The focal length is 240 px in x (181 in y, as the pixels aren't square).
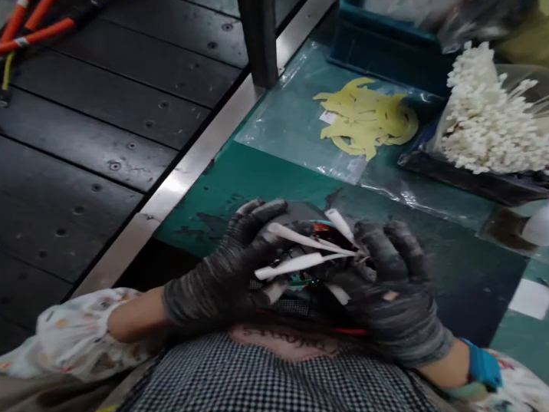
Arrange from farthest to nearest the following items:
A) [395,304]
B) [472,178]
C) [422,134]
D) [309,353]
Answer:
[422,134] → [472,178] → [309,353] → [395,304]

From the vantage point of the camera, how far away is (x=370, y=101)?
39.1 cm

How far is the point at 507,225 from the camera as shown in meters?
0.344

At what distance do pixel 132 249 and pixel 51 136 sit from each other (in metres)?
0.272

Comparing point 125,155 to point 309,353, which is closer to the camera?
point 309,353

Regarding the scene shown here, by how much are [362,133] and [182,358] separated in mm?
429

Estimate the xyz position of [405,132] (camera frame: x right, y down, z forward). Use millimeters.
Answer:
(199, -145, 383)

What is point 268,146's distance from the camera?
37.7 cm

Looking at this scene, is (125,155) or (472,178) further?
(125,155)

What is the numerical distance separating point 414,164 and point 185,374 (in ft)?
1.361

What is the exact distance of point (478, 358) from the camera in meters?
0.191

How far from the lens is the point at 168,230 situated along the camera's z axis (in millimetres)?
356

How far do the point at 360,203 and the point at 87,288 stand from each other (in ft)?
1.449

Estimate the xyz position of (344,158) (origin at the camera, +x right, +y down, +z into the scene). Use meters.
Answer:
(0.106, -0.094, 0.374)

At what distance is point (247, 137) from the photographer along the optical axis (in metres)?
0.381

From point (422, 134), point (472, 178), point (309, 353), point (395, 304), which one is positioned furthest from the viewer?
point (422, 134)

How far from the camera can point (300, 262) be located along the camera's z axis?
205mm

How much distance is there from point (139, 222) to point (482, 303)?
1.703 ft

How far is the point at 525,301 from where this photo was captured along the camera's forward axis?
0.317 m

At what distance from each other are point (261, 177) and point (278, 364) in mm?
300

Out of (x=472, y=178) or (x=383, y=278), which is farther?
(x=472, y=178)

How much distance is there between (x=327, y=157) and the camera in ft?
1.223

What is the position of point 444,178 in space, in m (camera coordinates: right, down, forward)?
(0.246, -0.051, 0.353)
